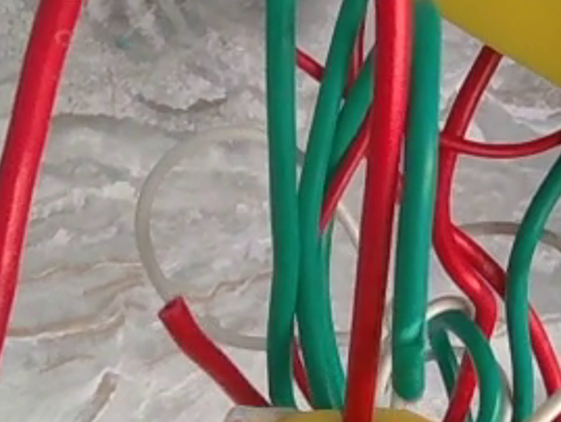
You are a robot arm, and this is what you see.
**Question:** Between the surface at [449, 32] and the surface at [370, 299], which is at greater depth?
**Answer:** The surface at [449, 32]

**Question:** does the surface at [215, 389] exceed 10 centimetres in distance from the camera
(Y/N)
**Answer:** Y

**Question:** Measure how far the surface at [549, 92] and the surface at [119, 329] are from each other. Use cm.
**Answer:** 30.7 centimetres

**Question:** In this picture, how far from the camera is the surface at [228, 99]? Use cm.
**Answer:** 33.8 centimetres

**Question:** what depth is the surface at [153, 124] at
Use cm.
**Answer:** 31.3 centimetres

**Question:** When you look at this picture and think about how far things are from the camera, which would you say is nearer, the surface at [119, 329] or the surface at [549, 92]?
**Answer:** The surface at [119, 329]

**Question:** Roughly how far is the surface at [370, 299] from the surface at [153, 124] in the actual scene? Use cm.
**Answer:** 23.8 centimetres

